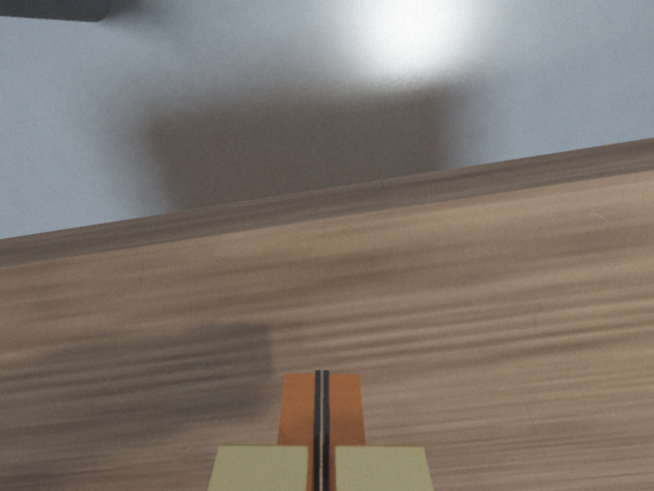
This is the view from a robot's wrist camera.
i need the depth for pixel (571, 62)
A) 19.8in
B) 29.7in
B)
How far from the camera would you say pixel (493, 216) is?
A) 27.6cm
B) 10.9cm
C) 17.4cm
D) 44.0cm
B)
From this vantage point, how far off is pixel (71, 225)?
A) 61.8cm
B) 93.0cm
B)
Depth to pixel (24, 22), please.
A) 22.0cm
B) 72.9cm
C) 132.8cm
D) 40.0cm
B)
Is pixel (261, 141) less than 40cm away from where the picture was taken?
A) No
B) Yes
A)
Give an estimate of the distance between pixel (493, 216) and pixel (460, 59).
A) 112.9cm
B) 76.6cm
B)
